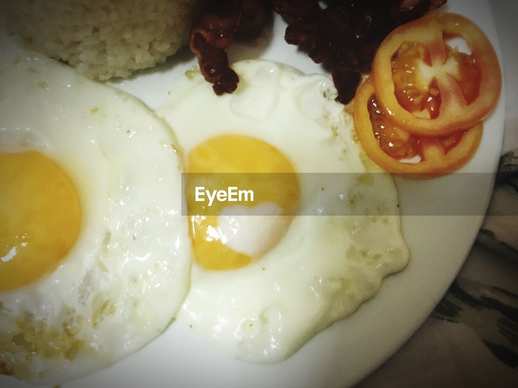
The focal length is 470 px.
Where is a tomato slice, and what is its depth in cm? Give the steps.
Position in the image: (436, 75)
Edge pixels: (372, 73), (501, 77)
Span in pixels = √((501 - 372)² + (77 - 73)²) = 129 px
Actual span ≈ 4.3 cm
Distance = focal length · actual span / span in pixels = 470 · 4.3 / 129 = 15.7 cm
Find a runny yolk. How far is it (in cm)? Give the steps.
Position in the image: (237, 174)
Edge pixels: (200, 265), (262, 140)
Span in pixels = √((262 - 200)² + (265 - 140)²) = 140 px
Actual span ≈ 4.6 cm
Distance = focal length · actual span / span in pixels = 470 · 4.6 / 140 = 15.4 cm
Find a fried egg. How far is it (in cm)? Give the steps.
Position in the image: (290, 217)
Edge pixels: (259, 62), (296, 350)
Span in pixels = √((296 - 259)² + (350 - 62)²) = 290 px
Actual span ≈ 9.6 cm
Distance = focal length · actual span / span in pixels = 470 · 9.6 / 290 = 15.6 cm
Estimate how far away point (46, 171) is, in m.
0.155
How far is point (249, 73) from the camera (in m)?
0.170
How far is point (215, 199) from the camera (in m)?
0.156
